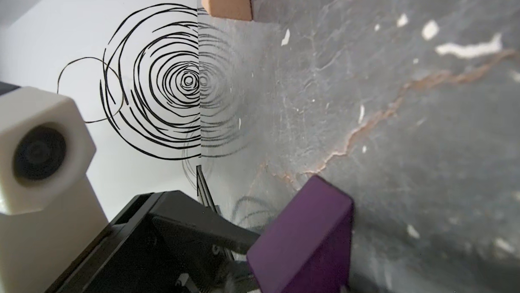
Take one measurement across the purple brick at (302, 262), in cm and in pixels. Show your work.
True size ≈ 3.8 cm
Edge pixels: (246, 257), (349, 268)
Size in the image = √((349 - 246)² + (268 - 257)²) = 104 px
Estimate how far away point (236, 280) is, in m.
0.154
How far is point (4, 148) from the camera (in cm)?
8.3
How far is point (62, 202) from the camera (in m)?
0.120
